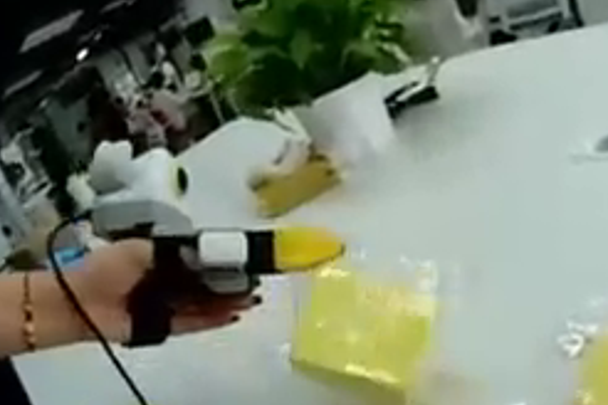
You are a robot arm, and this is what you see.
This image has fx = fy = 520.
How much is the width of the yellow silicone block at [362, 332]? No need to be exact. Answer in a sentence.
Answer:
Edge to edge, the yellow silicone block at [362, 332] spans 9 cm.
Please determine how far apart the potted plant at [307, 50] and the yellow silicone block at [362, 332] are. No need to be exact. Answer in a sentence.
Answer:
Between the potted plant at [307, 50] and the yellow silicone block at [362, 332], the distance is 49 cm.
